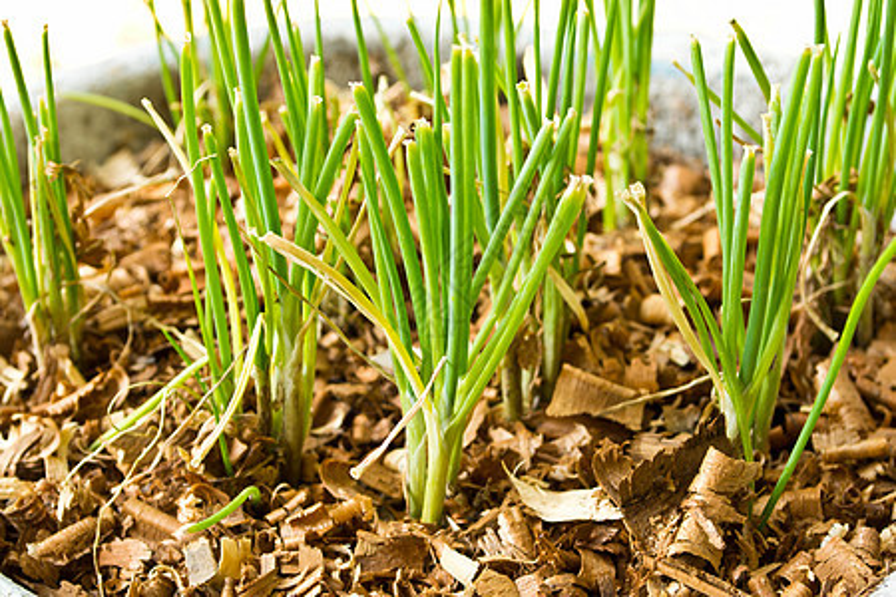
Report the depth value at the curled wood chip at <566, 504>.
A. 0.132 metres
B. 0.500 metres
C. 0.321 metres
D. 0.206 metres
B. 0.500 metres
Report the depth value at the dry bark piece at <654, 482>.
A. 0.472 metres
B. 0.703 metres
A. 0.472 metres
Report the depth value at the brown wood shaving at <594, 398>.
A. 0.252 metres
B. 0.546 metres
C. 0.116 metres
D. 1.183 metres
B. 0.546 metres
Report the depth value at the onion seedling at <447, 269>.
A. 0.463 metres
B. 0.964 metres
A. 0.463 metres
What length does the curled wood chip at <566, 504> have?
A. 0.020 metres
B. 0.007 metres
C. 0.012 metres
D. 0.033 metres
D. 0.033 metres
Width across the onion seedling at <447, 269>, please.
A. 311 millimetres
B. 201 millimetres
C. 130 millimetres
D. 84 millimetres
D. 84 millimetres
